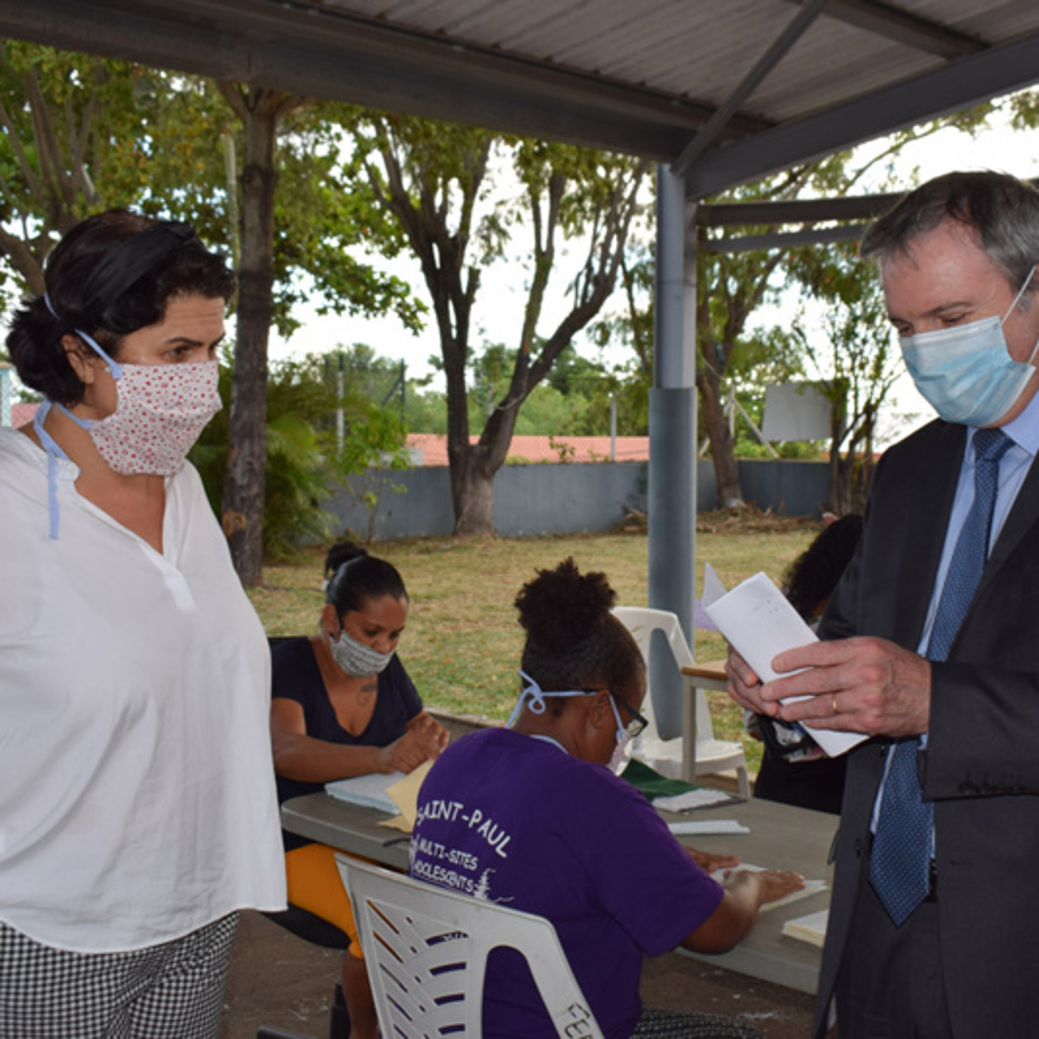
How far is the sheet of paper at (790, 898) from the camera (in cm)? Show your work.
Edges: (717, 869), (824, 892)
True size ≈ 23.1 cm
Apparent size = sqrt((824 - 717)^2 + (892 - 869)^2) = 109 px
Focal length ≈ 1300 px
Distance = focal length * true size / apparent size = 1300 * 23.1 / 109 = 275.5 cm
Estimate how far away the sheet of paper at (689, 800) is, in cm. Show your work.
Edges: (654, 807), (731, 793)
True size ≈ 21.2 cm
Apparent size = sqrt((731 - 654)^2 + (807 - 793)^2) = 78 px
Distance = focal length * true size / apparent size = 1300 * 21.2 / 78 = 353.3 cm
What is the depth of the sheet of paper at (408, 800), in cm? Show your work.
Edges: (429, 760), (406, 833)
True size ≈ 19.7 cm
Apparent size = sqrt((429 - 406)^2 + (833 - 760)^2) = 77 px
Distance = focal length * true size / apparent size = 1300 * 19.7 / 77 = 332.6 cm
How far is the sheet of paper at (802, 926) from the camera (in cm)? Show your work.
Edges: (782, 928), (827, 928)
True size ≈ 8.5 cm
Apparent size = 827 - 782 = 45 px
Distance = focal length * true size / apparent size = 1300 * 8.5 / 45 = 245.6 cm
